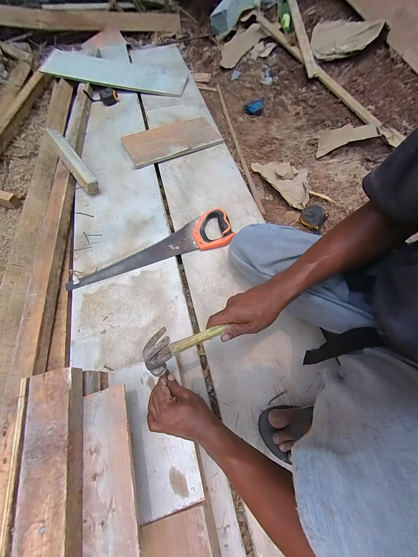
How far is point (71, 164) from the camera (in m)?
0.736
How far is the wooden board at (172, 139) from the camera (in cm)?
89.3
